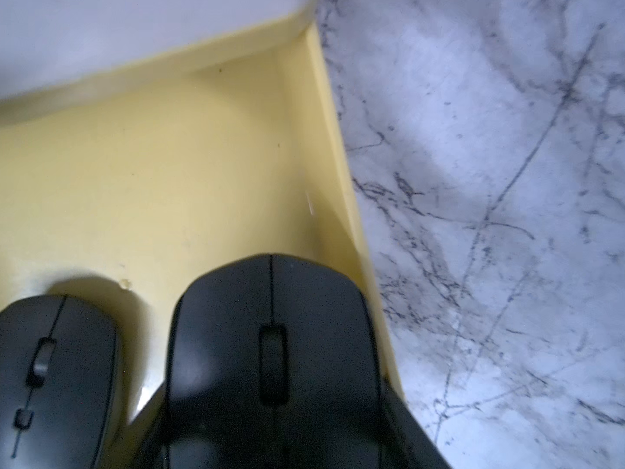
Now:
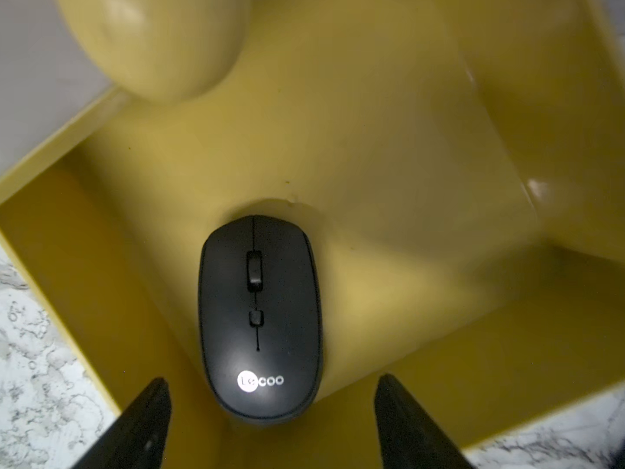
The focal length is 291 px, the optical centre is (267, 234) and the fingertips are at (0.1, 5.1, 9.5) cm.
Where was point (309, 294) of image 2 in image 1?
[98, 400]
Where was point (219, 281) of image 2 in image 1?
out of view
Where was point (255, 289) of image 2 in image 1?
[34, 384]
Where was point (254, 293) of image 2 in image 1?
[32, 388]
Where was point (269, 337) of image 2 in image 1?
[32, 444]
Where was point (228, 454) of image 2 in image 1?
out of view
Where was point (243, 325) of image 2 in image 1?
[6, 424]
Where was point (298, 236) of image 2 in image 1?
[106, 331]
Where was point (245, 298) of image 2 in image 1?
[18, 393]
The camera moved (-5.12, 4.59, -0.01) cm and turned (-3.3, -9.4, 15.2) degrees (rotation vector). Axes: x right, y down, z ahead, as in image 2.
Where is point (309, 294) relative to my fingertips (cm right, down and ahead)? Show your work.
In image 1: (98, 400)
Lens distortion: small
With the camera's turn undone = (98, 400) rotated by (3.3, 9.4, -15.2) degrees = (202, 398)
Parallax in x = 202 - 309 = -107 px
Pixels from centre = 202 - 267 = -65 px
Depth = (focal length * move right - pixels from centre * move ahead) / parallax = (291 * (-5.12) - (-65) * (-0.01)) / (-107) = (-1489.92 - 0.65) / (-107) = -1490.57 / (-107) = 13.9 cm
Right of the camera ~ 2.0 cm
Down from the camera ~ 2.6 cm
Offset = (right, down, depth) - fingertips = (2.0, 2.6, 13.9) - (0.1, 5.1, 9.5) = (1.9, -2.5, 4.4) cm
Between the fingers? no
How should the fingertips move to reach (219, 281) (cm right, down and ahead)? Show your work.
In image 1: out of view, so can't triangulate
Depth ~ 13.4 cm
Right of the camera ~ -2.2 cm
Down from the camera ~ 2.0 cm
Offset = (right, down, depth) - fingertips = (-2.2, 2.0, 13.4) - (0.1, 5.1, 9.5) = (-2.3, -3.1, 3.9) cm
Between the fingers? no
